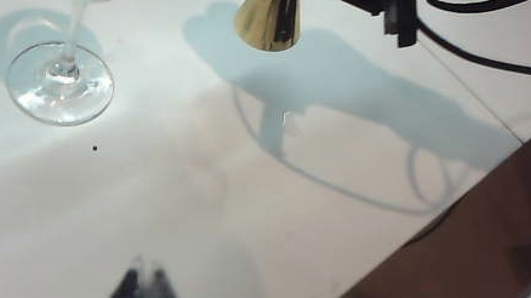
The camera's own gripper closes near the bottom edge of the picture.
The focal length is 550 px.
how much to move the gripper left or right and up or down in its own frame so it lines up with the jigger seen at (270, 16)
Move 6 cm right and 8 cm down.
